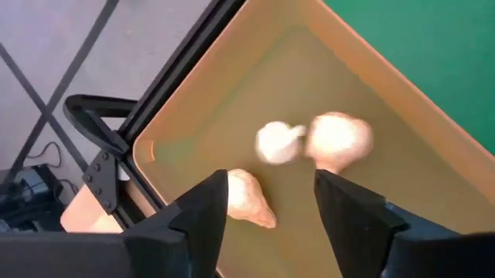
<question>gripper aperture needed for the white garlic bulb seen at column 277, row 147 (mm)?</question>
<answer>approximately 38 millimeters</answer>
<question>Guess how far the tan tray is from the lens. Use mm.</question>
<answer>approximately 222 millimeters</answer>
